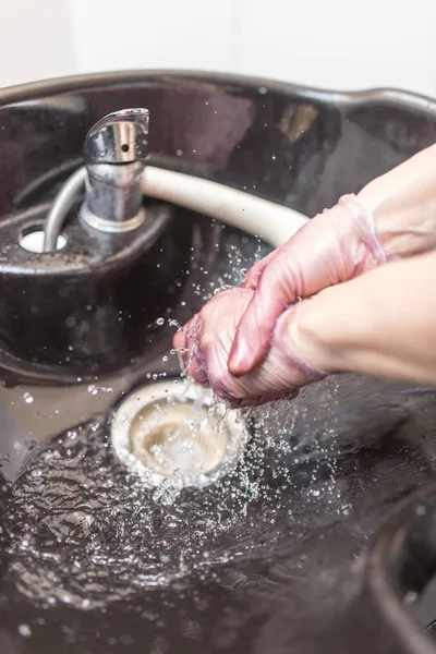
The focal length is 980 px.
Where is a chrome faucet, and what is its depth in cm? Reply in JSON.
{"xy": [116, 171], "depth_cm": 78.9}
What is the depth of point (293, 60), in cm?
98.6
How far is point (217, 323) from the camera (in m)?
0.72
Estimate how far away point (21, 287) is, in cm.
77.9
